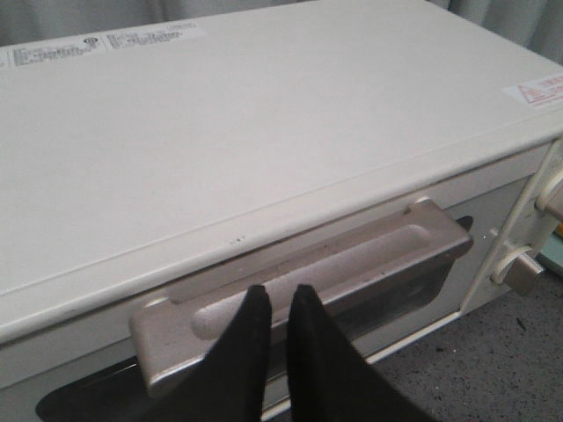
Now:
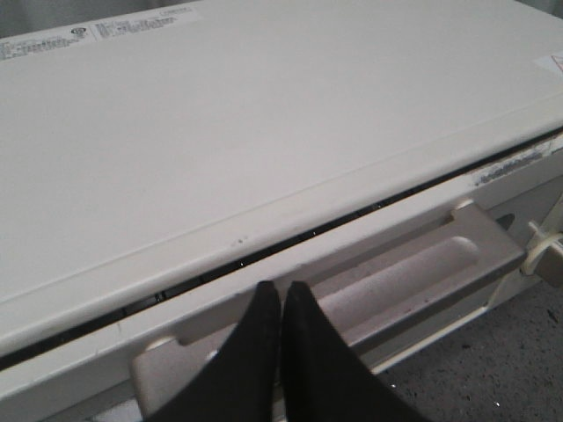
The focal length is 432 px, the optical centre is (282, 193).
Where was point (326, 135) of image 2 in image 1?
[317, 149]
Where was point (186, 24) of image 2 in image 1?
[191, 39]
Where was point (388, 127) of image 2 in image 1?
[372, 144]
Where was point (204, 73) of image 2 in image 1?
[207, 87]
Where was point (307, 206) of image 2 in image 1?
[298, 211]
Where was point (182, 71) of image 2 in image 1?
[187, 84]
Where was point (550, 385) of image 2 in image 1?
[516, 388]
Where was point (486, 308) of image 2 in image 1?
[459, 313]
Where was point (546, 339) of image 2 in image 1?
[515, 346]
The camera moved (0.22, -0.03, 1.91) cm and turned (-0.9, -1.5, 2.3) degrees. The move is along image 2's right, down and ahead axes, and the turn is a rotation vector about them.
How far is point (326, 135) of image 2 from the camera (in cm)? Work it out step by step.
In image 1: (317, 149)
Lens distortion: small
Without the rotation = (317, 149) rotated by (0.9, 1.5, -2.3) degrees = (327, 140)
Shift in y = 140 - 135 = 5 px, too small to triangulate
Depth by eye ≈ 16.9 cm
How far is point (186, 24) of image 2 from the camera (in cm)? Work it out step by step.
In image 1: (191, 39)
Lens distortion: small
Without the rotation = (191, 39) rotated by (0.9, 1.5, -2.3) degrees = (196, 36)
Shift in y = 36 - 24 = 12 px
Pixels from centre = 36 - 193 = -157 px
Depth = (focal length × move down - pixels from centre × move ahead) / shift = (432 × (-0.03) - (-157) × 1.91) / 12 = (-12.96 - (-299.87)) / 12 = 286.91 / 12 = 23.9 cm
